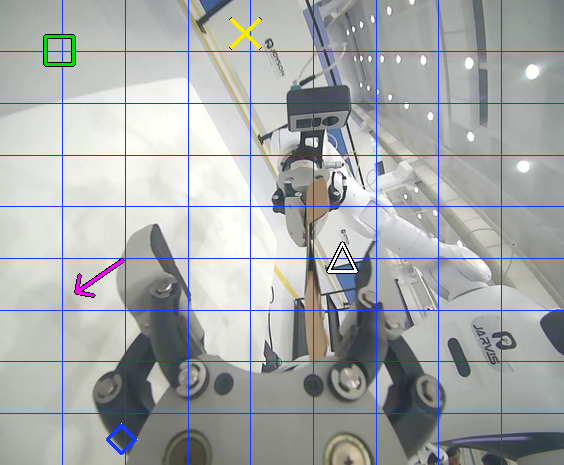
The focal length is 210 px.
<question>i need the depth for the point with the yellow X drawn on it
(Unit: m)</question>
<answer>2.275</answer>
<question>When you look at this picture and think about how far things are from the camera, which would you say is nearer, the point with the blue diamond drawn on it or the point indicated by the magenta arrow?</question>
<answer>point with the blue diamond drawn on it</answer>
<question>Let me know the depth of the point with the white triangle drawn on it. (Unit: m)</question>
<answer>4.154</answer>
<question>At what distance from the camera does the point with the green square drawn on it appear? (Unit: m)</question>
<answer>0.805</answer>
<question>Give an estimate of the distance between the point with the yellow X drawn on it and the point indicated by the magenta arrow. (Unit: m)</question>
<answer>3.146</answer>
